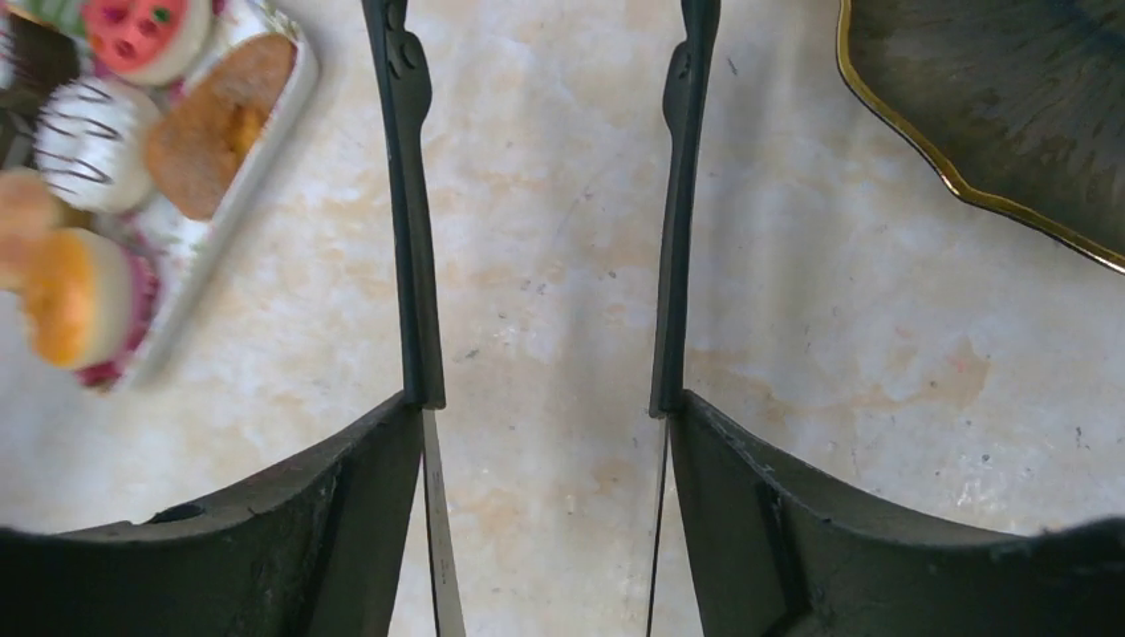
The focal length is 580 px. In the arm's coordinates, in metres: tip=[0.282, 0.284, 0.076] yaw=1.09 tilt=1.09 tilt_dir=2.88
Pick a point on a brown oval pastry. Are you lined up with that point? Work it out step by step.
Brown oval pastry: at (204, 136)
Spot straight below the gripper: (615, 408)
Error right in the image ≈ -0.190 m
Error up in the image ≈ 0.126 m
Image right, in the arm's axes = (cos(yaw), sin(yaw)) = (cos(1.09), sin(1.09)) = (0.462, 0.887)
Image up, in the arm's axes = (-sin(yaw), cos(yaw)) = (-0.887, 0.462)
Move = error right × image right + error up × image up = -0.190 × (0.462, 0.887) + 0.126 × (-0.887, 0.462) = (-0.200, -0.110) m
Target = tip + move = (0.282, 0.284) + (-0.200, -0.110) = (0.082, 0.174) m
Distance to move = √((-0.200)² + (-0.110)²) = 0.228 m
Lined up (within 0.02 m)? 0.228 ≥ 0.02, so no
